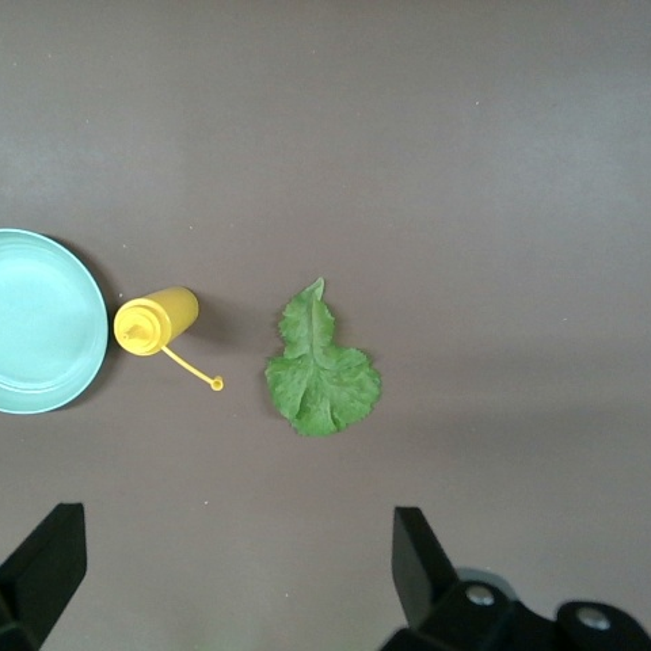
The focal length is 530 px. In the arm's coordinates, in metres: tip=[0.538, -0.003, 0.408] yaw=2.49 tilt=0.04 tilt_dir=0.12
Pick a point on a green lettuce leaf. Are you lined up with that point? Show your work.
Green lettuce leaf: pixel (320, 368)
Spot straight below the gripper: (276, 328)
Offset right in the picture ~ 0.047 m
Offset up in the picture ~ -0.041 m
Picture right, in the arm's axes = (cos(yaw), sin(yaw)) = (cos(2.49), sin(2.49)) = (-0.795, 0.606)
Picture up, in the arm's axes = (-sin(yaw), cos(yaw)) = (-0.606, -0.795)
Move = offset right * picture right + offset up * picture up = 0.047 * (-0.795, 0.606) + (-0.041) * (-0.606, -0.795) = (-0.013, 0.061) m
Goal = tip + move = (0.538, -0.003) + (-0.013, 0.061) = (0.525, 0.058) m
Distance to move = sqrt((-0.013)**2 + 0.061**2) = 0.062 m
Lined up (within 0.02 m)? 0.062 >= 0.02, so no
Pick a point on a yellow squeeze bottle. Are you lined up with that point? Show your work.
Yellow squeeze bottle: pixel (158, 322)
Spot straight below the gripper: (276, 328)
Offset right in the picture ~ -0.091 m
Offset up in the picture ~ 0.027 m
Picture right, in the arm's axes = (cos(yaw), sin(yaw)) = (cos(2.49), sin(2.49)) = (-0.795, 0.606)
Picture up, in the arm's axes = (-sin(yaw), cos(yaw)) = (-0.606, -0.795)
Move = offset right * picture right + offset up * picture up = -0.091 * (-0.795, 0.606) + 0.027 * (-0.606, -0.795) = (0.056, -0.077) m
Goal = tip + move = (0.538, -0.003) + (0.056, -0.077) = (0.594, -0.080) m
Distance to move = sqrt(0.056**2 + (-0.077)**2) = 0.095 m
Lined up (within 0.02 m)? 0.095 >= 0.02, so no
